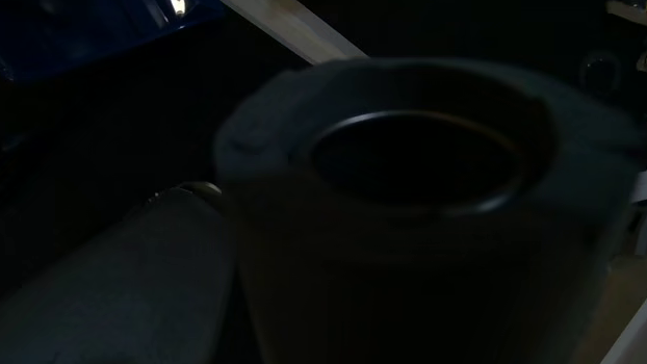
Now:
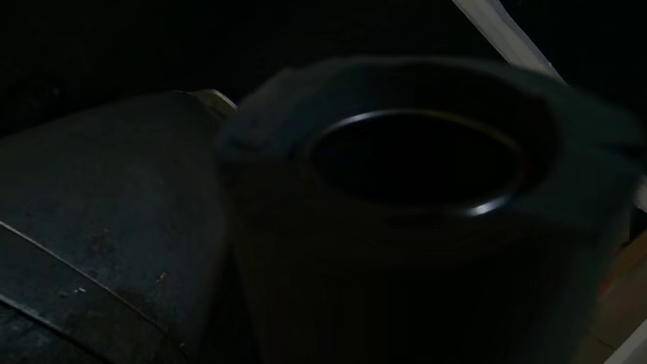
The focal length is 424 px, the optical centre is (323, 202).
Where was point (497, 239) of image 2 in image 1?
on the gripper
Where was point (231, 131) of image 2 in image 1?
on the gripper
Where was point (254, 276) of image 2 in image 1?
on the gripper
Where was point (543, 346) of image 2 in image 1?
on the gripper
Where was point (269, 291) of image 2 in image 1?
on the gripper
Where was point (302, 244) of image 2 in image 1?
on the gripper
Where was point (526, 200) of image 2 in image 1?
on the gripper
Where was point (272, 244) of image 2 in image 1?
on the gripper
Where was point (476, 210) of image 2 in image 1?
on the gripper
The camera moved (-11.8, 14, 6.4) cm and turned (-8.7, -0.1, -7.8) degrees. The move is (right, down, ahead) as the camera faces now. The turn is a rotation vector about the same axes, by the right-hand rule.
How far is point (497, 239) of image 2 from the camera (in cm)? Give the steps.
Same point in image 1: it moves with the camera, so can't triangulate
Depth by eye ≈ 6.4 cm
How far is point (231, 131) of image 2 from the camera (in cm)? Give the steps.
Same point in image 1: it moves with the camera, so can't triangulate
Depth by eye ≈ 9.2 cm
